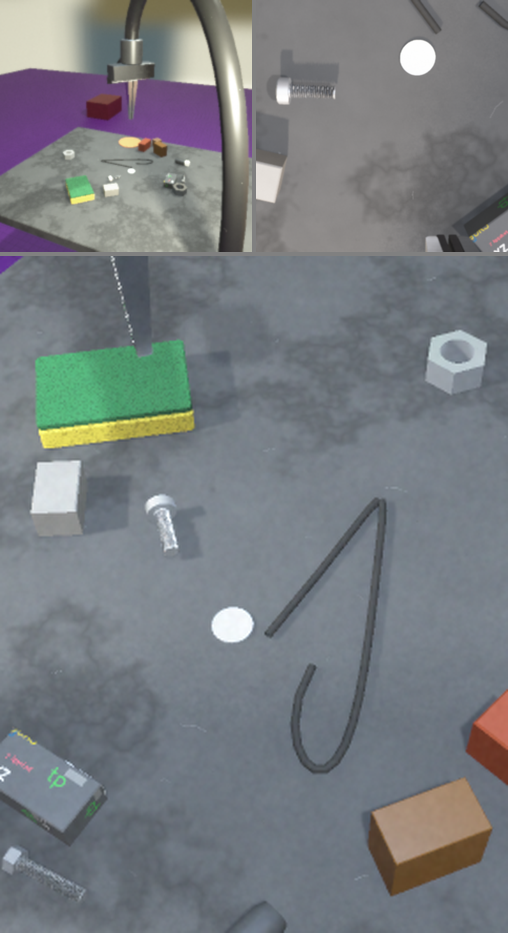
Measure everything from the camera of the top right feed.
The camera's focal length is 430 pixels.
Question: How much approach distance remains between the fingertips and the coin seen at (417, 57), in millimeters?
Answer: That'd be 206 millimeters.

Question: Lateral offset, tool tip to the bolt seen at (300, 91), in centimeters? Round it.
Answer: It comes to 6 centimeters left.

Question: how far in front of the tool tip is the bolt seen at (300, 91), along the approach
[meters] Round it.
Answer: 0.19 meters more.

